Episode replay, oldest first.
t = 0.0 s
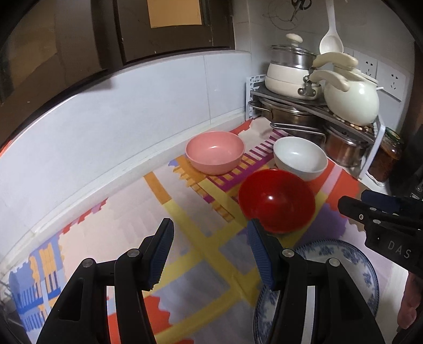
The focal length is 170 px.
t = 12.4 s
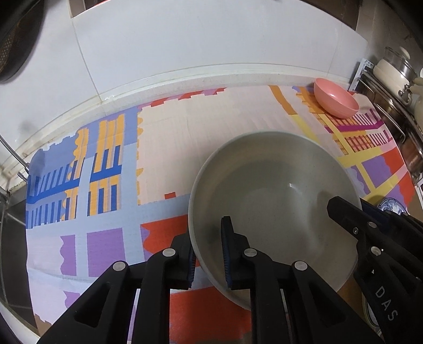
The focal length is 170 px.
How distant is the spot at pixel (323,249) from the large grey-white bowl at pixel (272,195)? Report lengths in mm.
70 mm
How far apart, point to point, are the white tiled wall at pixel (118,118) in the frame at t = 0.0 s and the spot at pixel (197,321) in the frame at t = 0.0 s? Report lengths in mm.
374 mm
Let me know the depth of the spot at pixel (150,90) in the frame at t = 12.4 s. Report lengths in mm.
275 mm
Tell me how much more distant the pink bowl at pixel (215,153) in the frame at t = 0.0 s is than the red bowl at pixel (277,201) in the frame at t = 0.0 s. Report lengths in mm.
121 mm
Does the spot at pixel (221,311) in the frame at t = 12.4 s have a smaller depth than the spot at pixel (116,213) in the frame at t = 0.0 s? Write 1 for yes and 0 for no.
1
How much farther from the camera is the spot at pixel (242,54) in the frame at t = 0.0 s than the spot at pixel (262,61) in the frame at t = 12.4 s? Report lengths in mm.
102 mm
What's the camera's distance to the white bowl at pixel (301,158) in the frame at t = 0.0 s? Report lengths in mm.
356 mm
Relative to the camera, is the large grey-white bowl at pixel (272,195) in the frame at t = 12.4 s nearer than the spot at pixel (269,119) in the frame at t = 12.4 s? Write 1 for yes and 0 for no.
1
